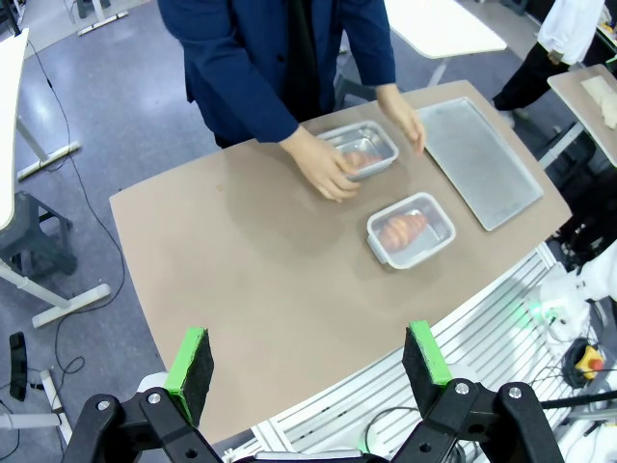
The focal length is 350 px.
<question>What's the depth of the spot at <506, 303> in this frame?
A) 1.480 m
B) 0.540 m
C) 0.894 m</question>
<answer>C</answer>
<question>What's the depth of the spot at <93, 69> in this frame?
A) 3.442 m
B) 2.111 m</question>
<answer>B</answer>
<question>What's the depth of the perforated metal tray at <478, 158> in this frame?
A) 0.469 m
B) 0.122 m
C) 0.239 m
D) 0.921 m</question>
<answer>D</answer>
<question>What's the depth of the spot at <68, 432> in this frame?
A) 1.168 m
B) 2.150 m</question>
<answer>A</answer>
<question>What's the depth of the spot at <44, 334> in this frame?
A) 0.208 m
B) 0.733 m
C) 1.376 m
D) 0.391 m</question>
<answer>C</answer>
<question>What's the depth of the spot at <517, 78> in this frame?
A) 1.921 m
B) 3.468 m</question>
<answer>A</answer>
